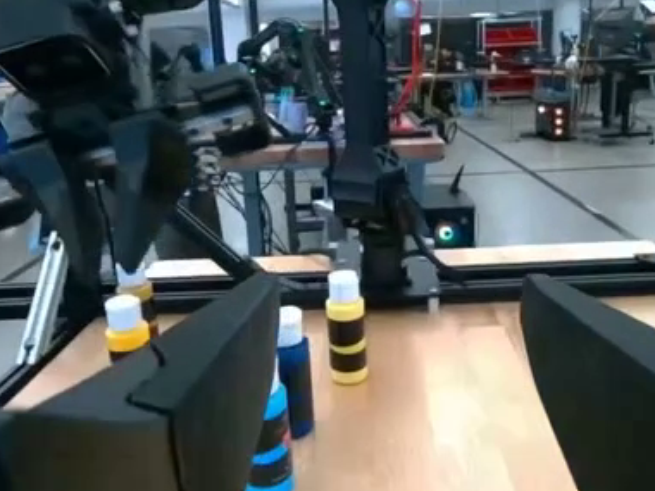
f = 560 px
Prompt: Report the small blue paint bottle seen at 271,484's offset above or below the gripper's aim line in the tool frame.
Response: 245 mm down.

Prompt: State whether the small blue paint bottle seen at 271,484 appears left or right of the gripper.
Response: Left.

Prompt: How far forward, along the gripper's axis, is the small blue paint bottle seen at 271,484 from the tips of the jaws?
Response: Approx. 180 mm.

